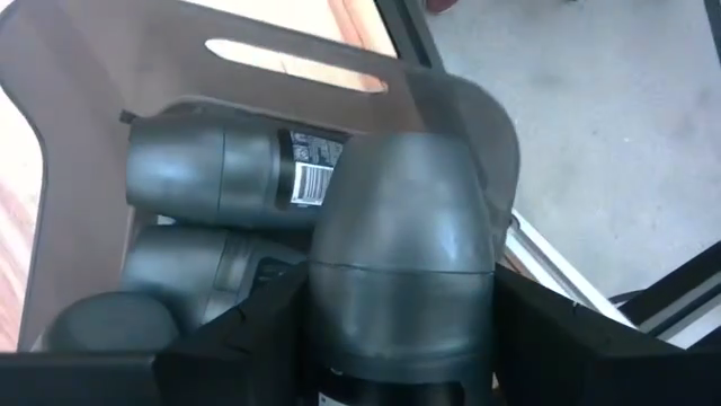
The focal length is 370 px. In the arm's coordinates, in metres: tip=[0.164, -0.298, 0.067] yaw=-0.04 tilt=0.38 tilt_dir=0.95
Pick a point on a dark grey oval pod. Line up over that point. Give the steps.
Dark grey oval pod: pixel (403, 261)
Spot straight below the gripper: (397, 270)
Offset right in the picture ≈ -0.007 m
Offset up in the picture ≈ 0.009 m
Picture right, in the arm's axes = (cos(yaw), sin(yaw)) = (cos(-0.04), sin(-0.04)) = (0.999, -0.040)
Picture up, in the arm's axes = (-sin(yaw), cos(yaw)) = (0.040, 0.999)
Move = offset right × picture right + offset up × picture up = -0.007 × (0.999, -0.040) + 0.009 × (0.040, 0.999) = (-0.007, 0.009) m
New position = tip + move = (0.164, -0.298) + (-0.007, 0.009) = (0.157, -0.289) m
Length of the move = √((-0.007)² + 0.009²) = 0.011 m
Lined up to begin with (within 0.02 m)? 0.011 < 0.02, so yes
